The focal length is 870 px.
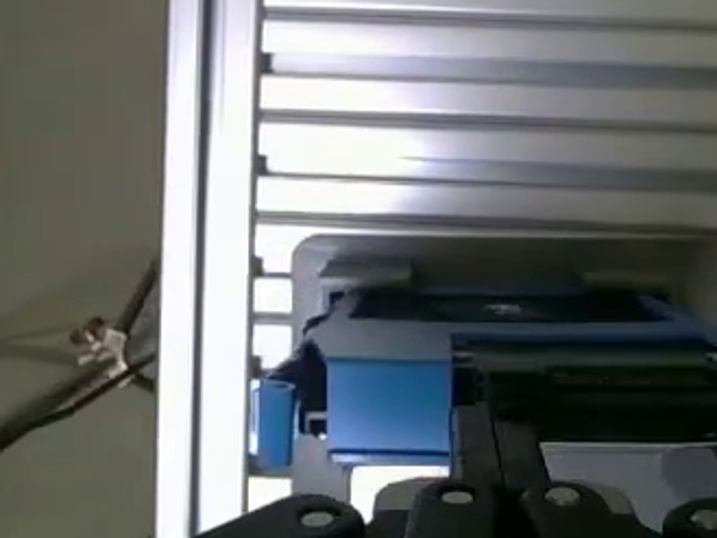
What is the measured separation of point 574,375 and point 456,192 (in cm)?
15.1

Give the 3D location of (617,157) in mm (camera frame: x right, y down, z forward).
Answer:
(101, -43, 328)

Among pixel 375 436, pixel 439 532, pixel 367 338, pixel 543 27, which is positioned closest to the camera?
pixel 439 532

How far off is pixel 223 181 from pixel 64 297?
0.928 metres

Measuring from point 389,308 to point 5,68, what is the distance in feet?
3.457

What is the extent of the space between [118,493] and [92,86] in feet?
1.813

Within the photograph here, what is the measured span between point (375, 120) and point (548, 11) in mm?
80

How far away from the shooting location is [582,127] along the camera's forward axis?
328 millimetres

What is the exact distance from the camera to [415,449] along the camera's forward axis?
186 mm

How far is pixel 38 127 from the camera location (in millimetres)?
1183

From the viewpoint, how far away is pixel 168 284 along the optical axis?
0.349m

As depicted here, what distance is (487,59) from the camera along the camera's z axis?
330 mm

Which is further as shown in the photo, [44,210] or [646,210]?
[44,210]

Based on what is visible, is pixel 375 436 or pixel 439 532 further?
pixel 375 436

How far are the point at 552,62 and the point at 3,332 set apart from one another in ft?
3.496

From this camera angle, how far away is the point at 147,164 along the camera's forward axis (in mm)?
1172

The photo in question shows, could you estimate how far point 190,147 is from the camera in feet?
1.131

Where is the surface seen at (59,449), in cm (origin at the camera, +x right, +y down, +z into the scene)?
(-40.3, 24.2, 122.9)

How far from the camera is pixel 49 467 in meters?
1.234

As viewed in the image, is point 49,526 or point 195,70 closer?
point 195,70

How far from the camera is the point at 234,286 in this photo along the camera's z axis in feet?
1.146

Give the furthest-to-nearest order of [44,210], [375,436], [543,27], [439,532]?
[44,210], [543,27], [375,436], [439,532]

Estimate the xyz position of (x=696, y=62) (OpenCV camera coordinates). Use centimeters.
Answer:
(13.1, -8.0, 32.1)
